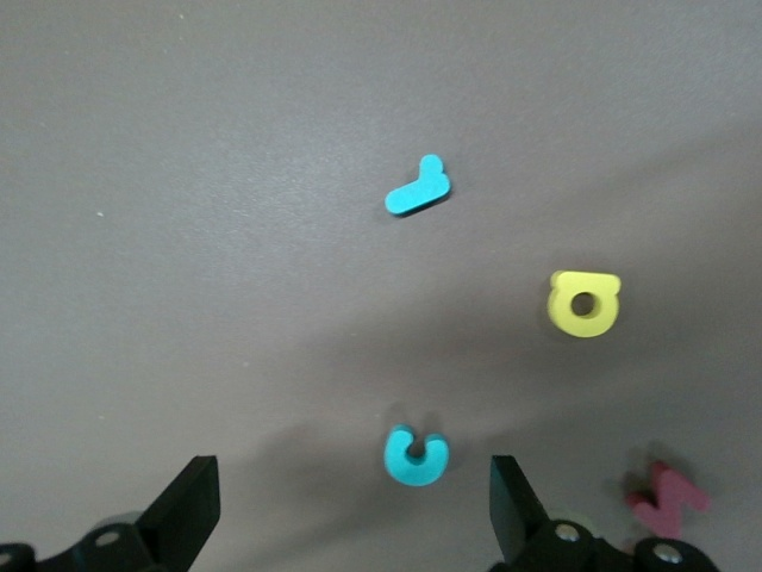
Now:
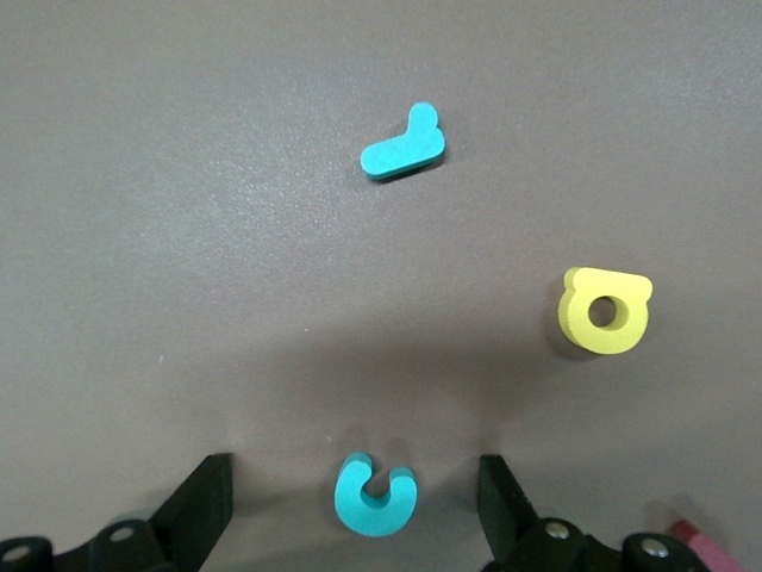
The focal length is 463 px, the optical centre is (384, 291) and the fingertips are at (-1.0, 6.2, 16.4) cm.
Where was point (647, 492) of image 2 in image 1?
[627, 441]
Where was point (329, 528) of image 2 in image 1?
[382, 482]
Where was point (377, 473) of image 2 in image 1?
[417, 439]
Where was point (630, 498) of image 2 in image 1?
[614, 446]
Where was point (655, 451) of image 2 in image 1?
[632, 408]
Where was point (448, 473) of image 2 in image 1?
[471, 434]
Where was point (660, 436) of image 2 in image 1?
[635, 397]
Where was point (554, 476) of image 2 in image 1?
[552, 432]
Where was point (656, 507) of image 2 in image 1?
[636, 451]
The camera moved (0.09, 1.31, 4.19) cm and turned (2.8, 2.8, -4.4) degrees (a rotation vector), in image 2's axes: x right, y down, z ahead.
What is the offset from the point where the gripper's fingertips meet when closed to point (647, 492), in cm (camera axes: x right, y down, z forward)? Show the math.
Same point in image 1: (627, 441)
Lens distortion: small
Without the rotation = (627, 441) rotated by (-2.8, -2.8, 4.4) degrees = (590, 480)
Parallax in x = 590 - 647 = -57 px
Pixels from centre = 590 - 384 = 206 px
Depth = (focal length × move right - pixels from centre × move ahead) / parallax = (463 × 0.09 - 206 × 4.19) / (-57) = (41.67 - 863.14) / (-57) = -821.47 / (-57) = 14.4 cm
Right of the camera = (x - centre x) × depth / focal length = (647 - 384) × 14.4 / 463 = 8.2 cm
Down from the camera = (y - centre y) × depth / focal length = (492 - 291) × 14.4 / 463 = 6.3 cm
Offset = (right, down, depth) - fingertips = (8.2, 6.3, 14.4) - (-1.0, 6.2, 16.4) = (9.2, 0.1, -2.0) cm
Is that point where the fingertips would close? no
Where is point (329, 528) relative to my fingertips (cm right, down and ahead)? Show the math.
Same point in image 1: (382, 482)
Lens distortion: small
Without the rotation = (382, 482) rotated by (-2.8, -2.8, 4.4) degrees = (343, 508)
Parallax in y = 508 - 528 = -20 px
Pixels from centre = 508 - 291 = 217 px
Depth = (focal length × move down - pixels from centre × move ahead) / parallax = (463 × 1.31 - 217 × 4.19) / (-20) = (606.53 - 909.23) / (-20) = -302.7 / (-20) = 15.1 cm
Right of the camera = (x - centre x) × depth / focal length = (329 - 384) × 15.1 / 463 = -1.8 cm
Down from the camera = (y - centre y) × depth / focal length = (528 - 291) × 15.1 / 463 = 7.7 cm
Offset = (right, down, depth) - fingertips = (-1.8, 7.7, 15.1) - (-1.0, 6.2, 16.4) = (-0.8, 1.5, -1.3) cm
Is that point where the fingertips would close? maybe
